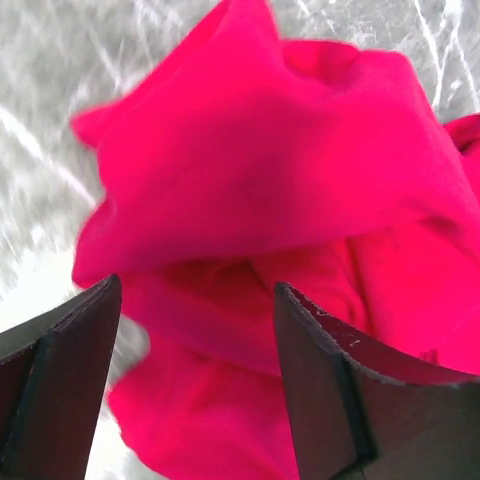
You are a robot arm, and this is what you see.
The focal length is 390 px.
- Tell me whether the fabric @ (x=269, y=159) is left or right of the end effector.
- The answer is right.
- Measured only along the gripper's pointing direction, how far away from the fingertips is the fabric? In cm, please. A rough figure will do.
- Around 3 centimetres forward.
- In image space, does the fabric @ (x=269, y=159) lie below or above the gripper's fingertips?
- The fabric @ (x=269, y=159) appears above the gripper's fingertips in the shot.
